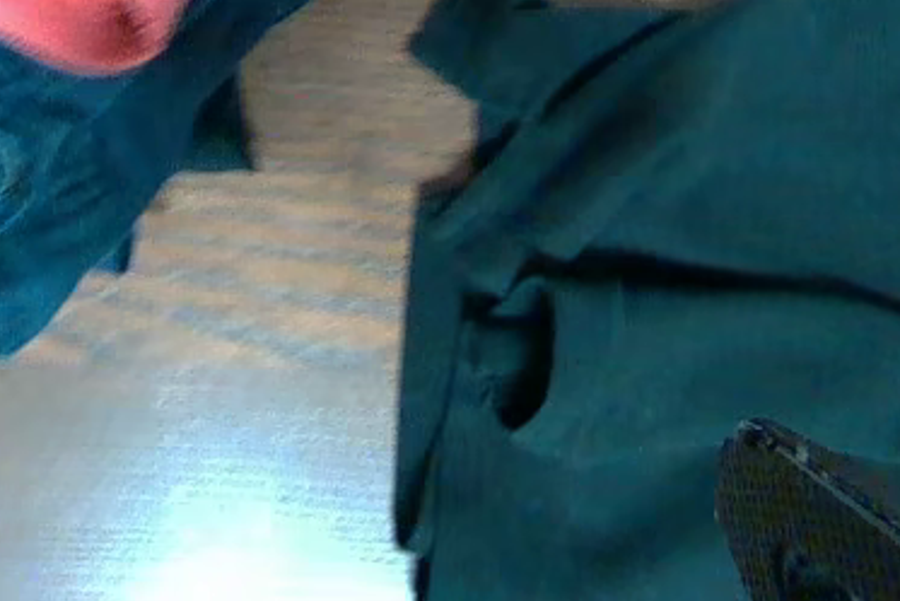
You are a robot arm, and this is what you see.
Question: Because of the navy garment at (778,223), which side of the frame is the risky lane, left or right?
Answer: right

Question: Which vertical edge of the picture, left or right, is furthest from the navy garment at (778,223)?
Answer: left

